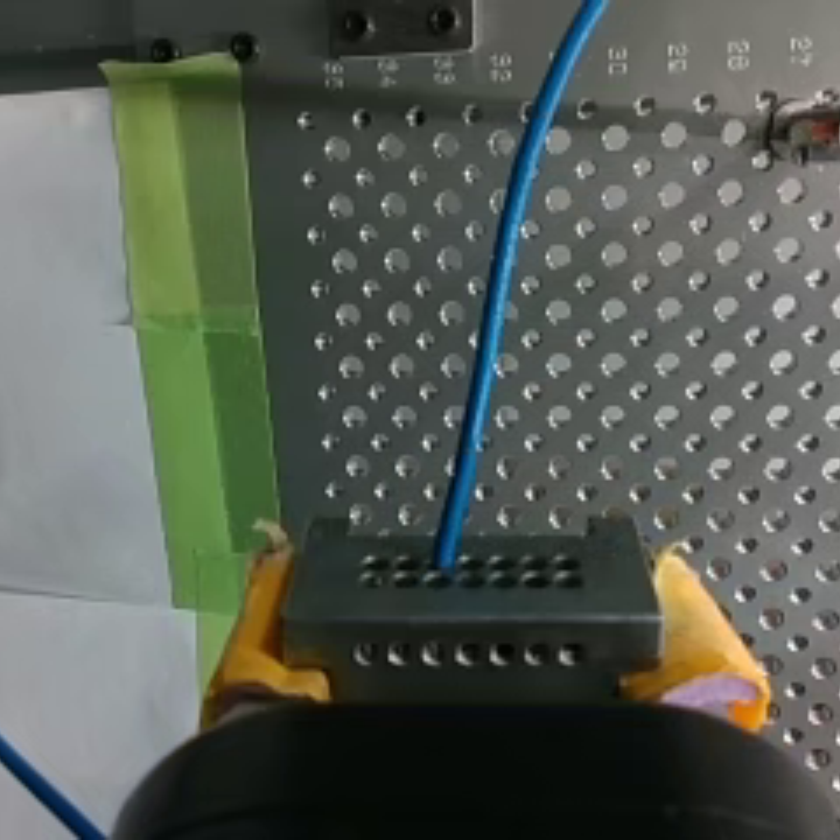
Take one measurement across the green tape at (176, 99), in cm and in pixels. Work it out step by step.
Actual size ≈ 4.9 cm
Edge pixels: (146, 372), (265, 359)
Size in pixels = √((265 - 146)² + (372 - 359)²) = 120 px
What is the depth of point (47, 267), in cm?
41.2
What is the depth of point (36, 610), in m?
0.458
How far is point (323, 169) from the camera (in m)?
0.385
